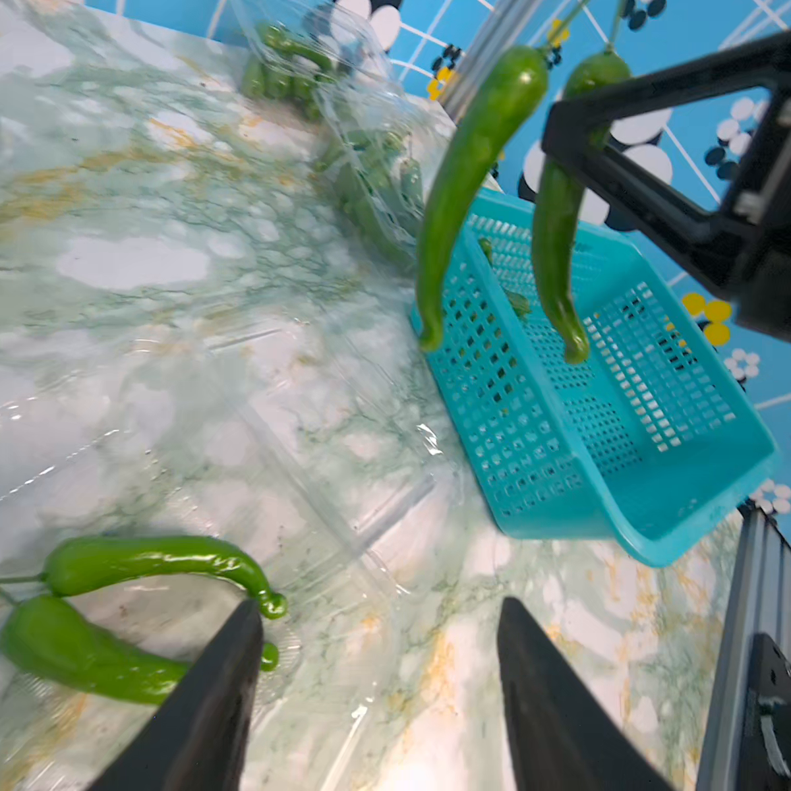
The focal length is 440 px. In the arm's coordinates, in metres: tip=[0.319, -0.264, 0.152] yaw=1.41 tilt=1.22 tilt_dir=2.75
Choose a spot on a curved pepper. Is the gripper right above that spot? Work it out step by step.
Curved pepper: pixel (93, 561)
Going straight down, the gripper lands at: (196, 690)
Offset right in the image ≈ -0.053 m
Offset up in the image ≈ 0.036 m
Image right, in the arm's axes = (cos(yaw), sin(yaw)) = (cos(1.41), sin(1.41)) = (0.160, 0.987)
Image up, in the arm's axes = (-sin(yaw), cos(yaw)) = (-0.987, 0.160)
Move = offset right × image right + offset up × image up = -0.053 × (0.160, 0.987) + 0.036 × (-0.987, 0.160) = (-0.044, -0.047) m
Target = tip + move = (0.319, -0.264) + (-0.044, -0.047) = (0.275, -0.311) m
Distance to move = √((-0.044)² + (-0.047)²) = 0.064 m
Lined up (within 0.02 m)? 0.064 ≥ 0.02, so no
